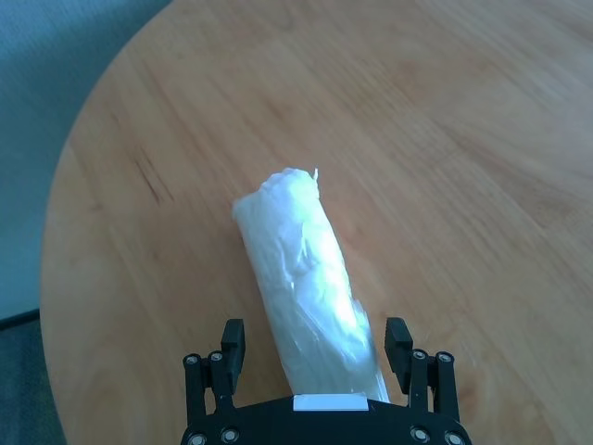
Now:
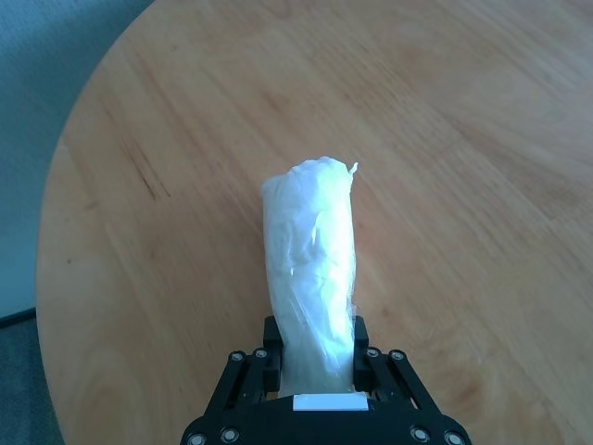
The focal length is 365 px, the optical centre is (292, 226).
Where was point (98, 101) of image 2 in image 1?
[104, 106]
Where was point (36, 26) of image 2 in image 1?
[43, 32]
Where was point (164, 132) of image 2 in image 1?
[168, 137]
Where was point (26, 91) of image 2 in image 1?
[30, 95]
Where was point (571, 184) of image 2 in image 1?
[562, 195]
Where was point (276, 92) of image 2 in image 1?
[278, 100]
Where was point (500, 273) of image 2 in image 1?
[495, 279]
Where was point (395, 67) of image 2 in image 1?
[394, 79]
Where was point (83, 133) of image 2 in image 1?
[89, 137]
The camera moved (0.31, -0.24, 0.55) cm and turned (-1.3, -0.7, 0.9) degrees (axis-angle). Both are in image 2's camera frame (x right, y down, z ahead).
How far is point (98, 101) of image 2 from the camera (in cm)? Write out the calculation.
Match in image 1: (104, 106)
Lens distortion: small
Corrected for the turn = (104, 106) rotated by (1.3, 0.7, -0.9) degrees = (106, 100)
Disparity in x = 106 - 98 = 8 px, too small to triangulate
Estimated depth: about 26.4 cm
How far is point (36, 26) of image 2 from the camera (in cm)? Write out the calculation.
Match in image 1: (43, 32)
Lens distortion: small
Corrected for the turn = (43, 32) rotated by (1.3, 0.7, -0.9) degrees = (43, 27)
Disparity in x = 43 - 36 = 7 px, too small to triangulate
Estimated depth: about 35.7 cm
